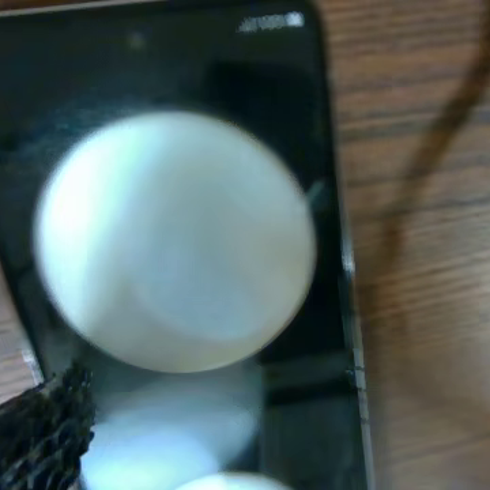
How much does the wrist need to advance for the fingertips to be even with the black phone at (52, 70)?
A) 0.3 cm
B) 1.2 cm
C) 0.6 cm
D) 2.5 cm
Answer: D
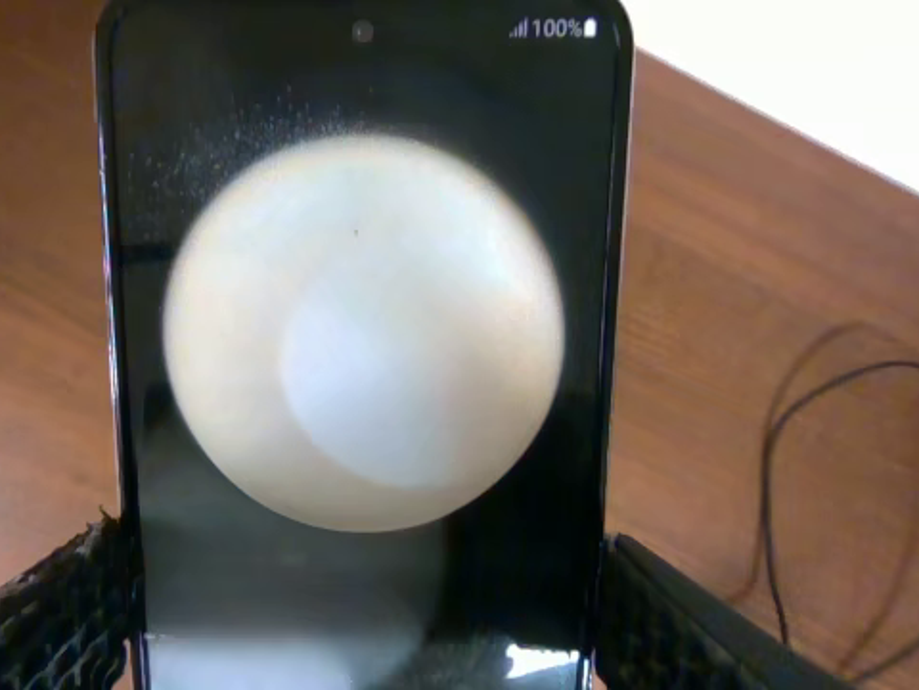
How much does the wrist need to advance for the fingertips to be even with the black phone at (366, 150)?
A) 1.8 cm
B) 16.4 cm
C) 7.8 cm
D) 3.8 cm
Answer: A
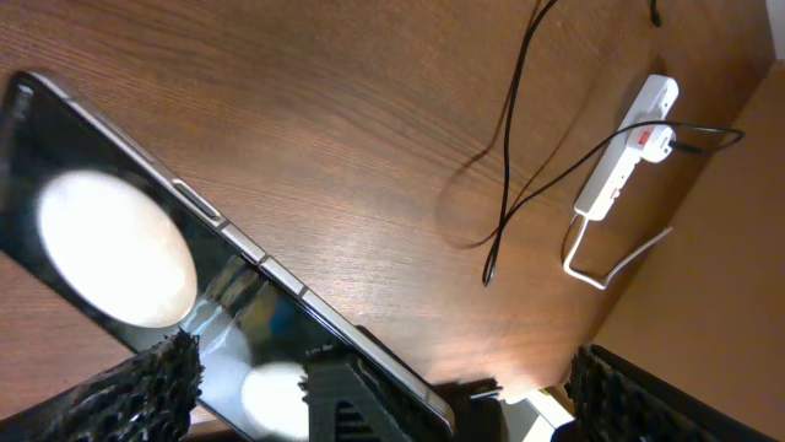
How much does the wrist need to advance for the fingertips to be even with the black phone?
A) 1.6 cm
B) 7.6 cm
C) 3.5 cm
Answer: C
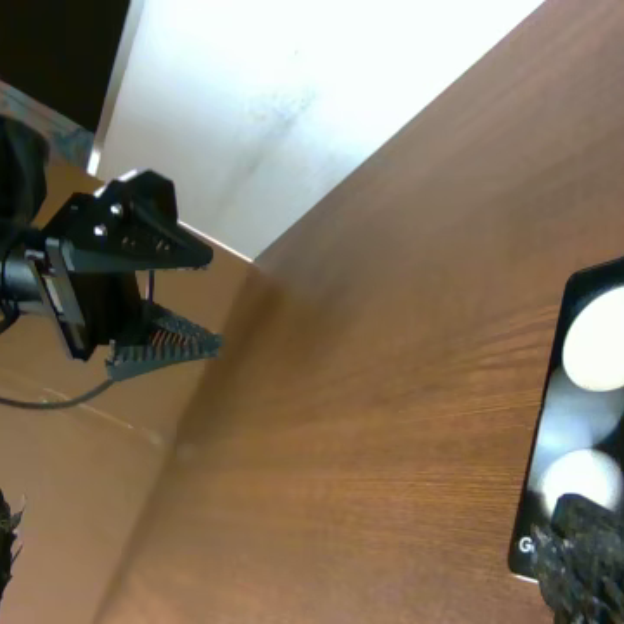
How much does the wrist need to advance for the fingertips to be even with the black phone?
A) 13.1 cm
B) 62.9 cm
C) 137.6 cm
D) 28.7 cm
Answer: A
